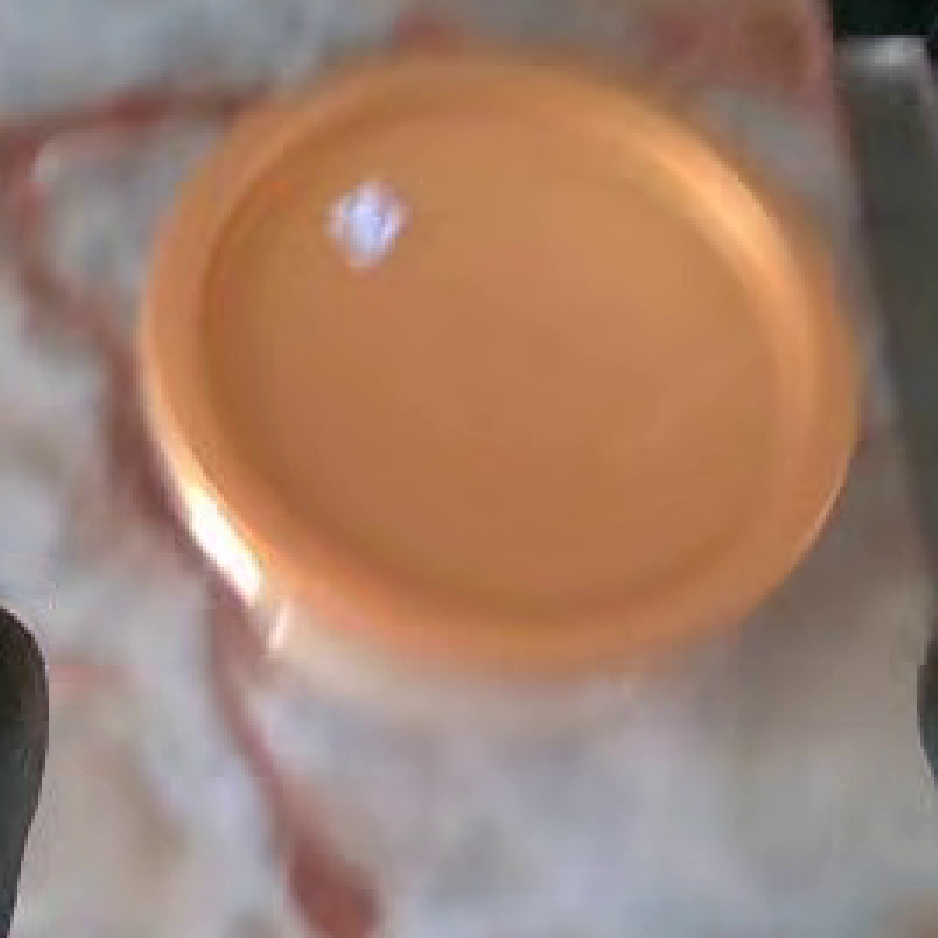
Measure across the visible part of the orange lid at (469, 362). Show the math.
Physical size ≈ 12.9 cm
Edge pixels: (141, 362), (855, 362)
Size in pixels = 855 - 141 = 714 px
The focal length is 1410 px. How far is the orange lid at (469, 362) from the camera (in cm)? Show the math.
Depth = focal length × physical size / size in pixels = 1410 × 12.9 / 714 = 25.5 cm
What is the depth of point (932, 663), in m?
0.104
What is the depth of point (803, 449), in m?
0.252
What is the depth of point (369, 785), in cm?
27.5
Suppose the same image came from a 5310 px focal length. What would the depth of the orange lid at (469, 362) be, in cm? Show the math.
Depth = focal length × physical size / size in pixels = 5310 × 12.9 / 714 = 95.9 cm
